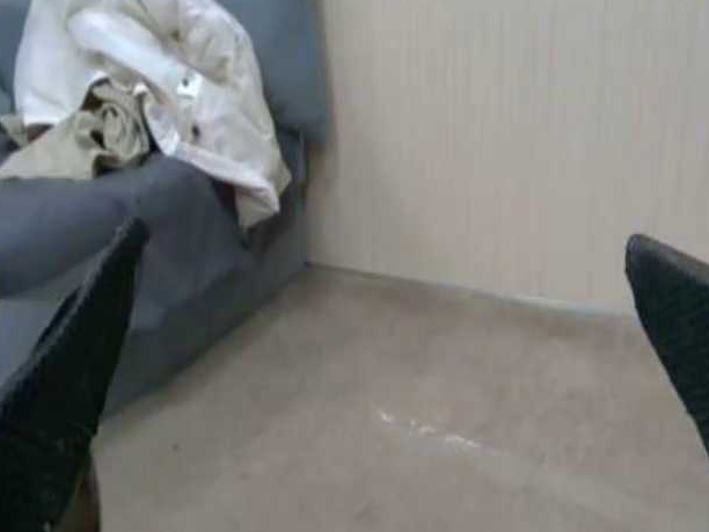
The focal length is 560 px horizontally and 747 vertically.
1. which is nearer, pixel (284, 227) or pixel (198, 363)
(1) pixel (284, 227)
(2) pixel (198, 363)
(2)
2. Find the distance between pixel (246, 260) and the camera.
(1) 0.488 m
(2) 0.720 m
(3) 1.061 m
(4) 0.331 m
(3)
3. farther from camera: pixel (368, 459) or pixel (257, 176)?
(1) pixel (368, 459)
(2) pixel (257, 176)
(2)
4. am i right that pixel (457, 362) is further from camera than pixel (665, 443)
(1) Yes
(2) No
(1)
